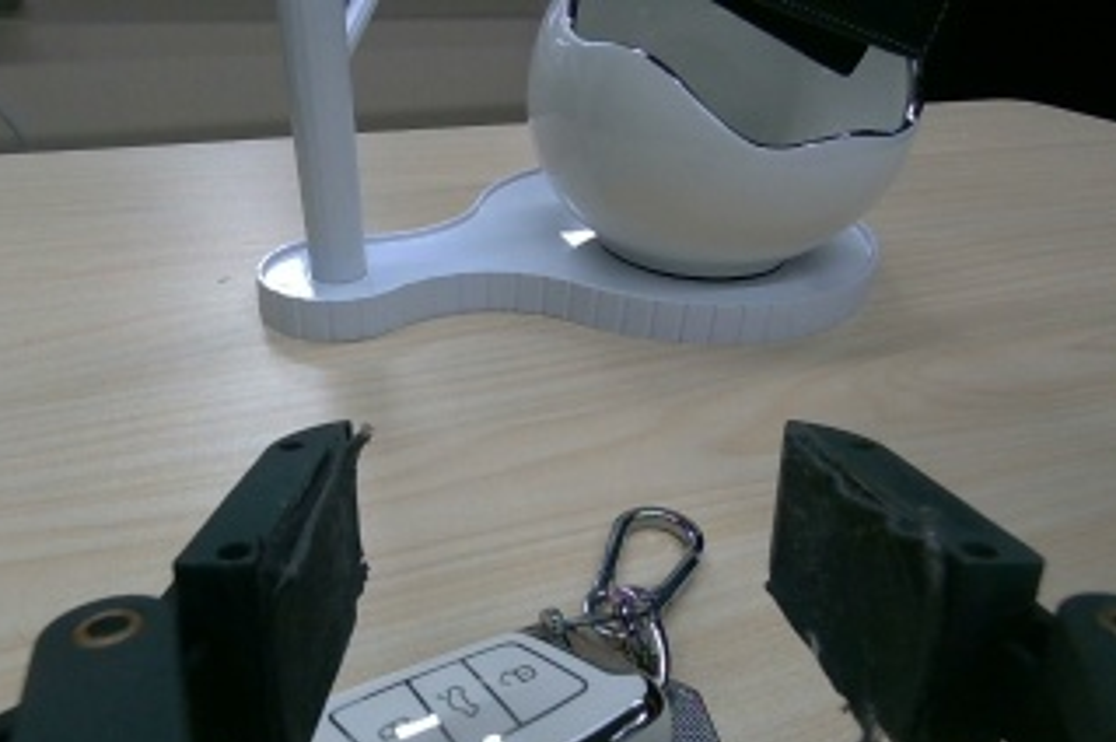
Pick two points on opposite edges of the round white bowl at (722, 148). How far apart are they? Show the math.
Actual size: about 11.9 cm
Edge pixels: (529, 91), (879, 192)
Size in the image = sqrt((879 - 529)^2 + (192 - 91)^2) = 364 px
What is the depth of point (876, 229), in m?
0.365
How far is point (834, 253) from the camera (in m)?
0.297
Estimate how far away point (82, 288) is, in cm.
28.0
